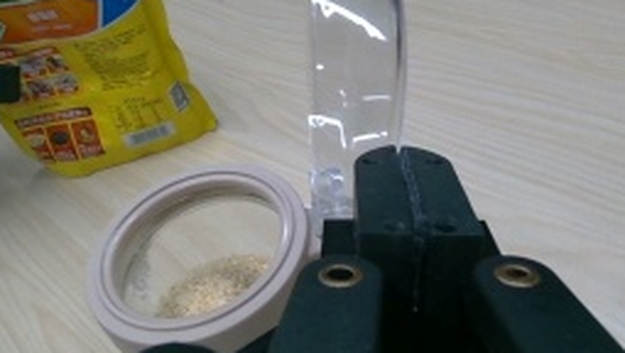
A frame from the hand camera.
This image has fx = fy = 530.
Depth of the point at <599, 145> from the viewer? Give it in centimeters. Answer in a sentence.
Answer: I'd say 31.0 cm.
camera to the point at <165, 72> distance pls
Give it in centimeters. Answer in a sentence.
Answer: I'd estimate 35.4 cm.
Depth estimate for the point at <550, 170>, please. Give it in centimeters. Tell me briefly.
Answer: About 30.4 cm.
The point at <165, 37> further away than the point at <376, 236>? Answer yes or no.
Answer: Yes.
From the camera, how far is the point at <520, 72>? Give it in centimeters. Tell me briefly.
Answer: Roughly 37.7 cm from the viewpoint.
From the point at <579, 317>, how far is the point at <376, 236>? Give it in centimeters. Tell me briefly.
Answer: Roughly 3.0 cm in a straight line.
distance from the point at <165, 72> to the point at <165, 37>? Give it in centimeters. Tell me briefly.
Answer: Estimated: 2.3 cm.
